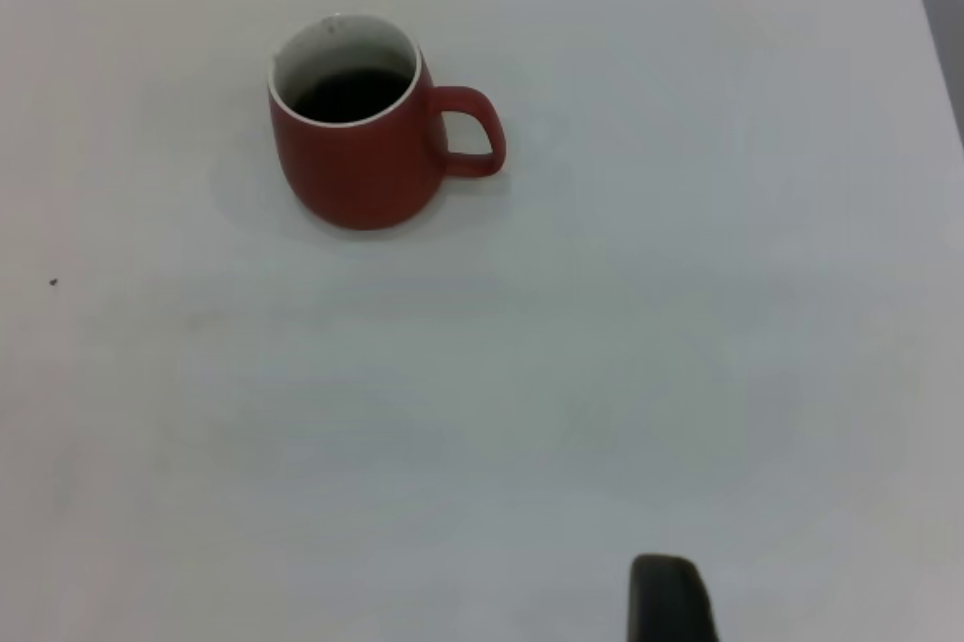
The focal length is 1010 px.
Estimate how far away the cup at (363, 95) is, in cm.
48.8
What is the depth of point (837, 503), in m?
0.432
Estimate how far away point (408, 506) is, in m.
0.438
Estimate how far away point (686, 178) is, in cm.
52.1
